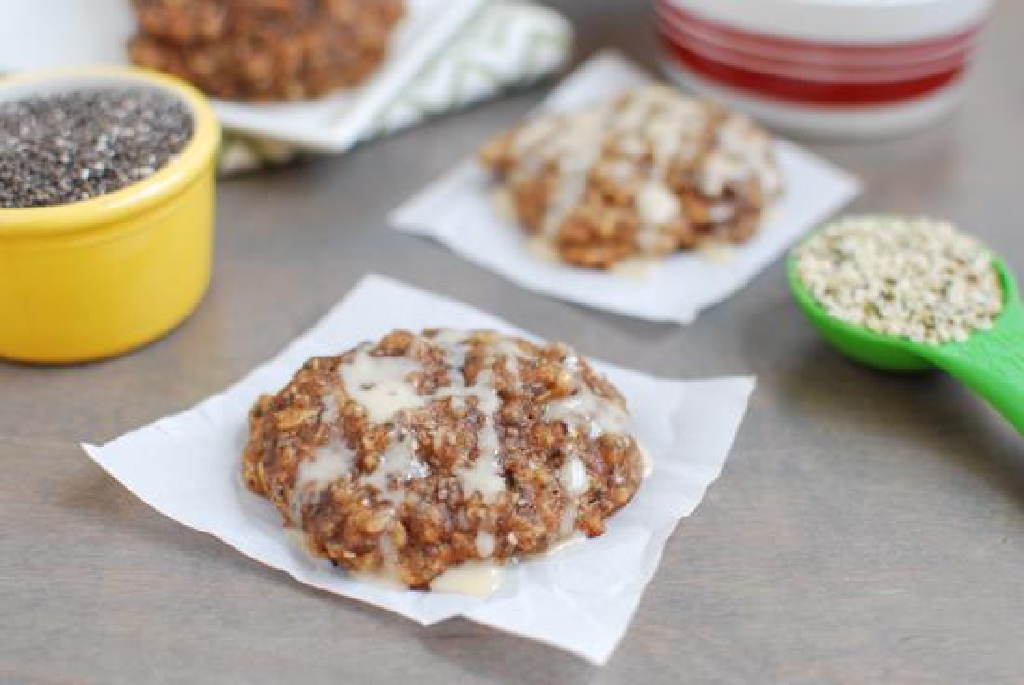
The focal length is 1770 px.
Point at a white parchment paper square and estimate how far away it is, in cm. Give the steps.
Position in the image: (535, 589)
Edge pixels: (88, 449), (691, 510)
Span in pixels = √((691 − 88)² + (510 − 449)²) = 606 px
True span ≈ 11.7 cm
Distance from the camera = focal length × true span / span in pixels = 1770 × 11.7 / 606 = 34.2 cm
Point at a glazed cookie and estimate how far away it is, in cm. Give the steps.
Position in the image: (444, 453)
Edge pixels: (242, 464), (637, 445)
Span in pixels = √((637 − 242)² + (464 − 445)²) = 395 px
True span ≈ 7.4 cm
Distance from the camera = focal length × true span / span in pixels = 1770 × 7.4 / 395 = 33.2 cm
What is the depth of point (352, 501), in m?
0.32
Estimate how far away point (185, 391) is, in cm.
37.3
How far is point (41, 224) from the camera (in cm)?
34.9
